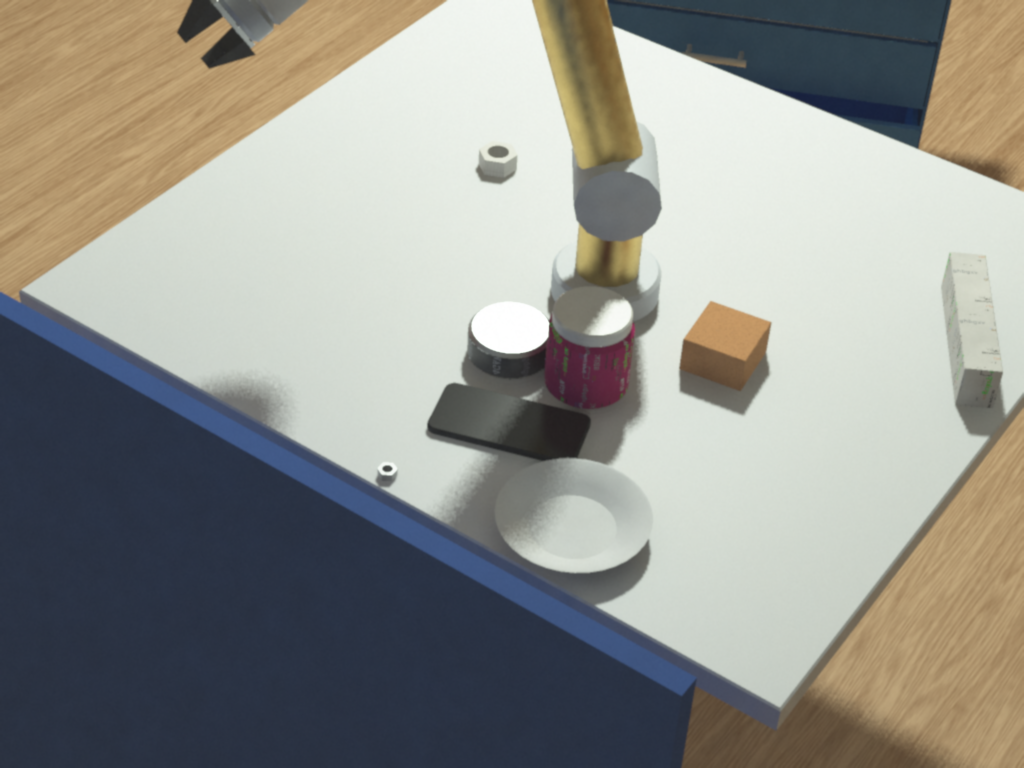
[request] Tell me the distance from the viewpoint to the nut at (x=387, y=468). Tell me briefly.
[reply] Estimated at 1.81 m.
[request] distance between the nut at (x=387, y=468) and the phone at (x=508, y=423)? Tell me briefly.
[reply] Estimated: 0.13 m.
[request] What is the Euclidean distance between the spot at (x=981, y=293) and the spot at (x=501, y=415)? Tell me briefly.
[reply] Roughly 0.52 m.
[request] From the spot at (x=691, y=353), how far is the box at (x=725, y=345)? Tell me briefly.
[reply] ~0.04 m
